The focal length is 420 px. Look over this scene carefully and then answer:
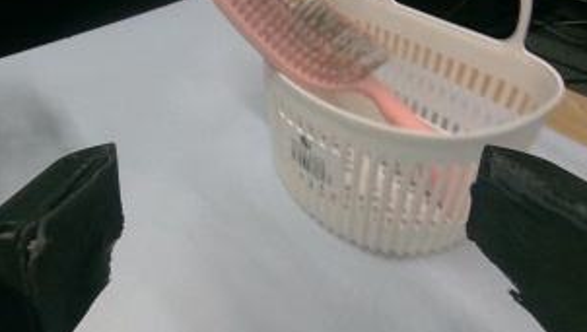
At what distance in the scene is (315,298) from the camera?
240mm

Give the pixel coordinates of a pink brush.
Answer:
(298, 18)

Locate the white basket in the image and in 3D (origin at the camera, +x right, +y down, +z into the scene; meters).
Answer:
[383, 193], at (0.044, 0.013, 0.214)

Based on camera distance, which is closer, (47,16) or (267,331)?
(267,331)

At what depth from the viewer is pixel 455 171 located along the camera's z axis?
0.202 m

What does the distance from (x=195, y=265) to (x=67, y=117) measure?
7.85 inches

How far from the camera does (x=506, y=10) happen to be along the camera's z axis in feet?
5.047

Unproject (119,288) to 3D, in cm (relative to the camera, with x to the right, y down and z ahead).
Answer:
(-10.1, 7.1, 24.0)

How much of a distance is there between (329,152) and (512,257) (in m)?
0.135

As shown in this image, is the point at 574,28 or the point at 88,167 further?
the point at 574,28

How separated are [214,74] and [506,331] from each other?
11.93 inches

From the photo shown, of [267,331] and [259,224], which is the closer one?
[267,331]

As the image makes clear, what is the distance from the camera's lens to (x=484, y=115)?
261mm

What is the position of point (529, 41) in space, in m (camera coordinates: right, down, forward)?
(0.898, -0.479, 1.678)

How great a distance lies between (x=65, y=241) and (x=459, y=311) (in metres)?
0.221

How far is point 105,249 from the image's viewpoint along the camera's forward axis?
3.15 inches

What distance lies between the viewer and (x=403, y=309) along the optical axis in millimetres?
237

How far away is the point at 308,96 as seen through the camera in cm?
20.2

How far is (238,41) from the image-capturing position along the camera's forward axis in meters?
0.445
